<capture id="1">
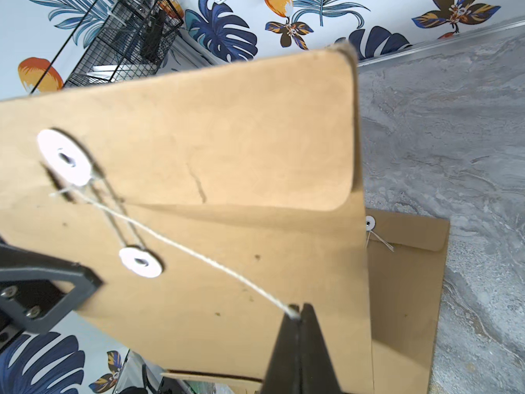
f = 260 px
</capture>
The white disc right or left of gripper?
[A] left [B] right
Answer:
[A]
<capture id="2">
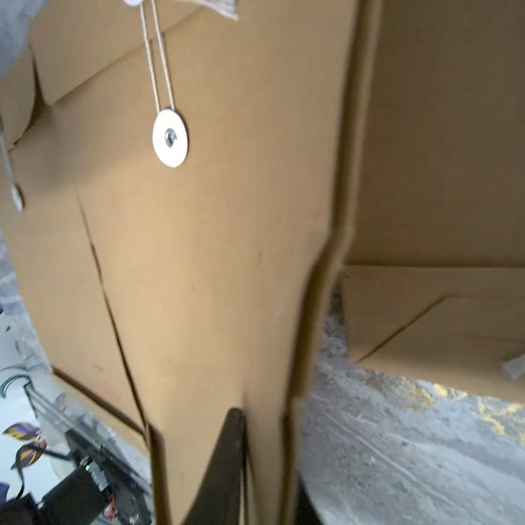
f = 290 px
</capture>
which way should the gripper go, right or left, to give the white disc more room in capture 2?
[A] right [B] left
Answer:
[A]
